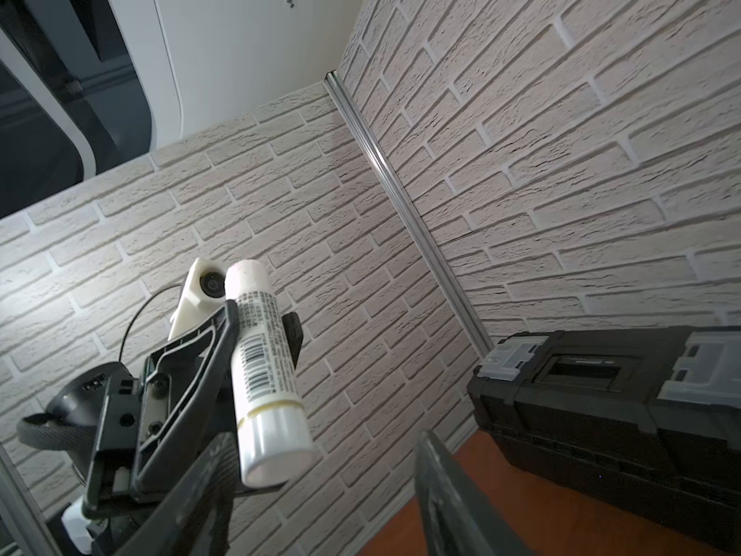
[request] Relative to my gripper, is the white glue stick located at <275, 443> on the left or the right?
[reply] left
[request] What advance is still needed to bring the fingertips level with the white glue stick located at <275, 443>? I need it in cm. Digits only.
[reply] 0.9
